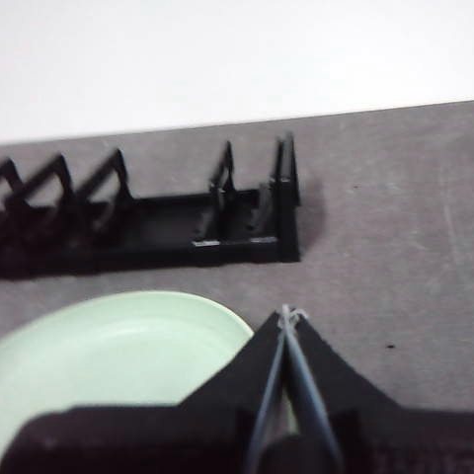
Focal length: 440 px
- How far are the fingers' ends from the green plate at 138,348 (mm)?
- About 216 millimeters.
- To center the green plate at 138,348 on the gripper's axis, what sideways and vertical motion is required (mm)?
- 106 millimeters left, 115 millimeters down.
